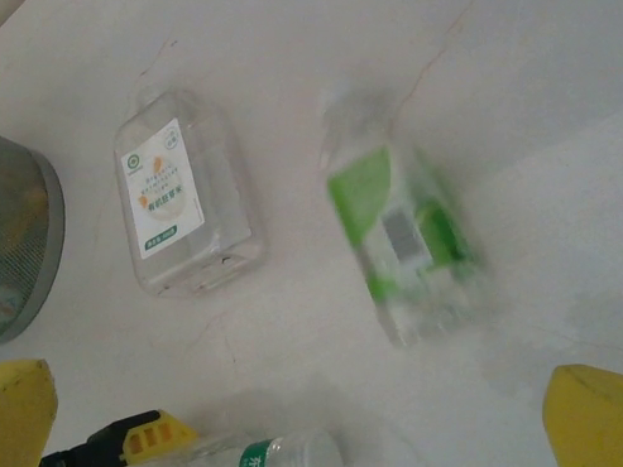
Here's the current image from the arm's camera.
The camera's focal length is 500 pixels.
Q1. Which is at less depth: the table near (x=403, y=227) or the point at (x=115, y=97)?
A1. table near (x=403, y=227)

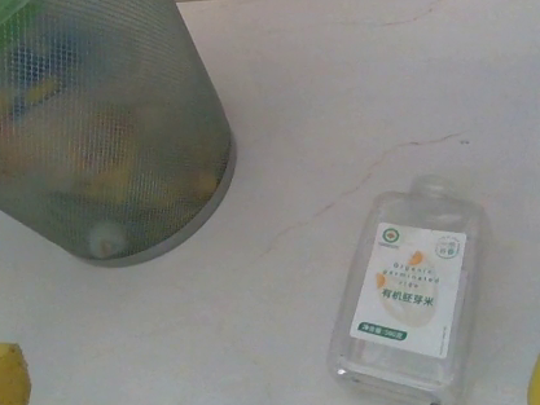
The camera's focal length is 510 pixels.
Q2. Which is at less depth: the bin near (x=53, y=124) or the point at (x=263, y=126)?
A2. bin near (x=53, y=124)

